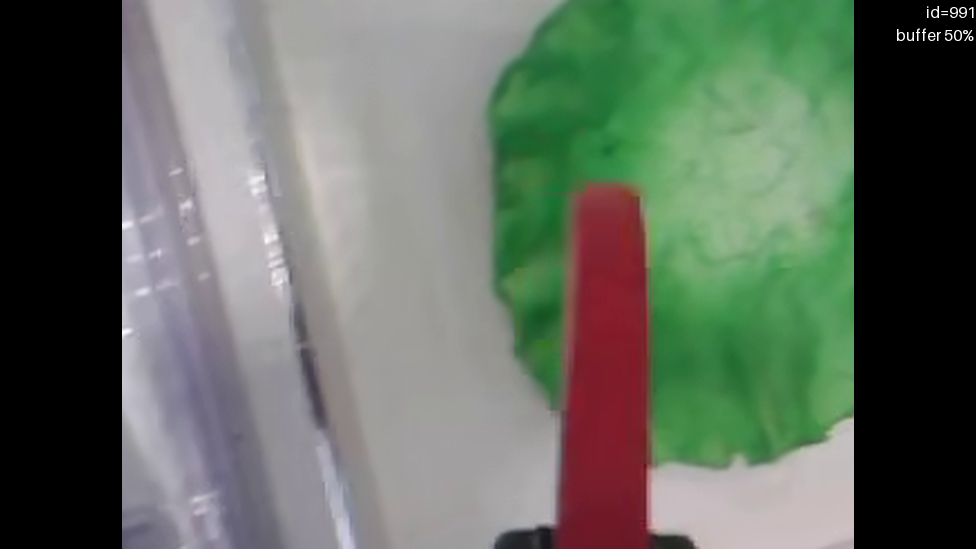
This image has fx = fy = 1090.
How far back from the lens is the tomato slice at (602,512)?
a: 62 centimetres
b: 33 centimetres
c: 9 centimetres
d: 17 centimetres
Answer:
c
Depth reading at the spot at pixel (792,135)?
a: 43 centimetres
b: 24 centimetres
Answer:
b
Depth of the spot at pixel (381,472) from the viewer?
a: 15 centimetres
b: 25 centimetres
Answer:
b
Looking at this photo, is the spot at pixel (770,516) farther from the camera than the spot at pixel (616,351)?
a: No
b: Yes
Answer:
b
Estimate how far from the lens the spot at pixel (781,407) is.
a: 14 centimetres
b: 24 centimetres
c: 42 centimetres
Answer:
b
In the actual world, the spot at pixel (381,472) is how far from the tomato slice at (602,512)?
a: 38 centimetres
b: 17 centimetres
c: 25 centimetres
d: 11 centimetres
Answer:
b
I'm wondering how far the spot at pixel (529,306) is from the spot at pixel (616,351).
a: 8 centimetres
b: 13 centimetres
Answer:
b
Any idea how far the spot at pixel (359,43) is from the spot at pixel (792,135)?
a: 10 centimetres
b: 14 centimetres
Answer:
a
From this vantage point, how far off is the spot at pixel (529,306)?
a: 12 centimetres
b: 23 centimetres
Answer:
b
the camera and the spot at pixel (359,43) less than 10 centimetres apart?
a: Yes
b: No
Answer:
b
